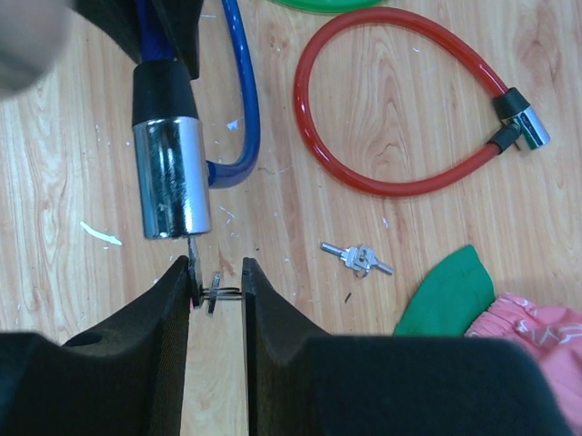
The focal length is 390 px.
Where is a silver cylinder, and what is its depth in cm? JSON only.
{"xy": [166, 138], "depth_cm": 12.7}
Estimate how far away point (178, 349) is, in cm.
11.6
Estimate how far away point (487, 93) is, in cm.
37.7
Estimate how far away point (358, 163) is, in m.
0.346
